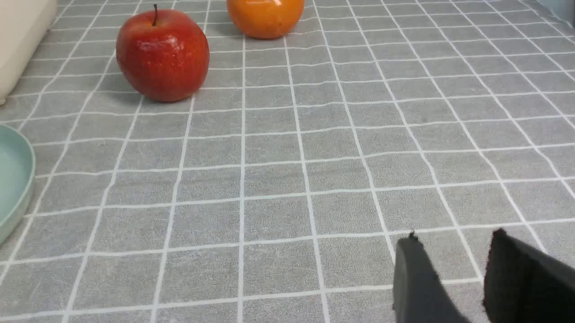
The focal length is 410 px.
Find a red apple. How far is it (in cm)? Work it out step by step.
Pixel: (162, 50)
Edges: (131, 85), (195, 22)
Apparent size = sqrt((195 - 131)^2 + (85 - 22)^2) = 90 px
Real size: about 7.9 cm
Depth = focal length * real size / apparent size = 410 * 7.9 / 90 = 36.0 cm
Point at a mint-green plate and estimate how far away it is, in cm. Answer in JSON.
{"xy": [16, 150], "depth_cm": 31.9}
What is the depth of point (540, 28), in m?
0.498
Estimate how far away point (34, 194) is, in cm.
29.7
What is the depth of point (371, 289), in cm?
23.8
